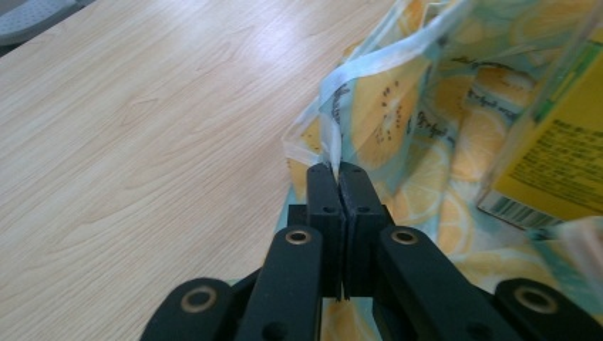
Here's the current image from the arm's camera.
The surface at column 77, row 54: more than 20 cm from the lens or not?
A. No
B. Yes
B

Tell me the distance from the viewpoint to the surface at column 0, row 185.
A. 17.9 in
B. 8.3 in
B

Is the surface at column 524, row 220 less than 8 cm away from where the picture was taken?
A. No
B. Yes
A

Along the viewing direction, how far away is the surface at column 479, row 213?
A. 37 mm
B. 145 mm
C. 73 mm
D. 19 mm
B

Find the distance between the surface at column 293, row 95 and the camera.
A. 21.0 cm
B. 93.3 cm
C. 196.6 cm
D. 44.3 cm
A

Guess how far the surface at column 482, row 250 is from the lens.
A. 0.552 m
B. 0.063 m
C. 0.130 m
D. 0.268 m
C

